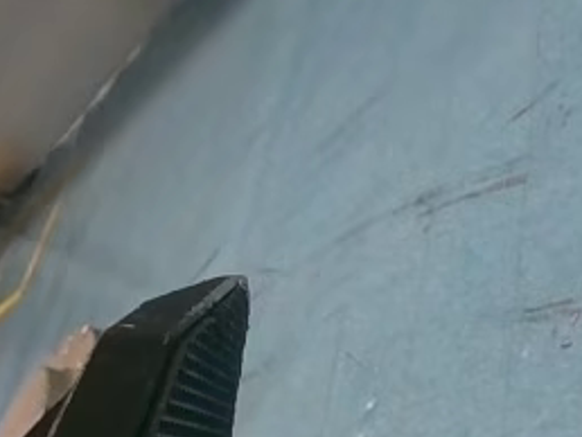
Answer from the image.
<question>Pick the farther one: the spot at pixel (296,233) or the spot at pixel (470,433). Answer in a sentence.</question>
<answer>Depth comparison of the spot at pixel (296,233) and the spot at pixel (470,433): the farther is the spot at pixel (296,233).</answer>
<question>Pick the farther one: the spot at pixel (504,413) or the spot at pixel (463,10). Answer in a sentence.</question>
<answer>Depth comparison of the spot at pixel (504,413) and the spot at pixel (463,10): the farther is the spot at pixel (463,10).</answer>
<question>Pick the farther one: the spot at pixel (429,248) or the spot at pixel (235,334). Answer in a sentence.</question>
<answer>Depth comparison of the spot at pixel (429,248) and the spot at pixel (235,334): the farther is the spot at pixel (429,248).</answer>
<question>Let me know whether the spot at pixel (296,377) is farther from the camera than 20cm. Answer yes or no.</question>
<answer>Yes</answer>
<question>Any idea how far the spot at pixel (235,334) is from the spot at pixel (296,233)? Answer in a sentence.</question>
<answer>The direct distance between the spot at pixel (235,334) and the spot at pixel (296,233) works out to 21.6cm.</answer>
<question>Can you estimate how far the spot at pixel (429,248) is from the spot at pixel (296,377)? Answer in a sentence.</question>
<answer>The Euclidean distance from the spot at pixel (296,377) to the spot at pixel (429,248) measures 5.9cm.</answer>
